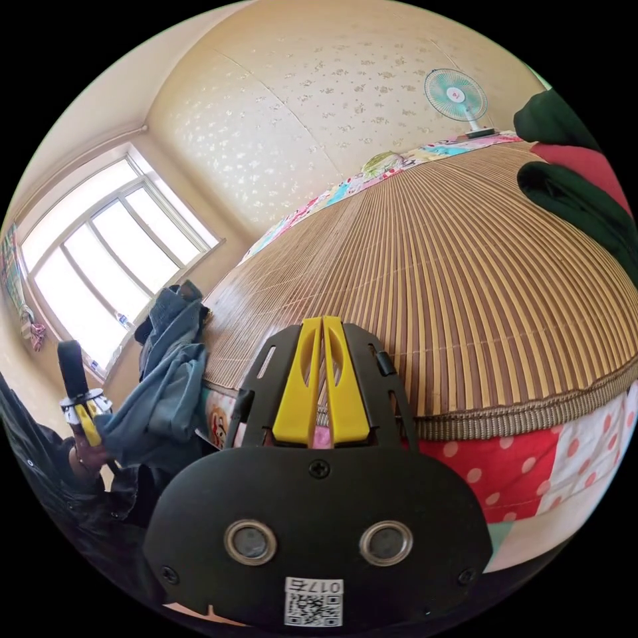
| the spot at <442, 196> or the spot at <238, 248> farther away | the spot at <238, 248> |
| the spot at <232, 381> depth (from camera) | 0.24 m |
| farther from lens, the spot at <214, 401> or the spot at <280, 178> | the spot at <280, 178> |
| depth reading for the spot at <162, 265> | 1.67 m |
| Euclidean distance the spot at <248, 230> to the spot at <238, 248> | 0.28 m |
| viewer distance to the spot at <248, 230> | 2.19 m |
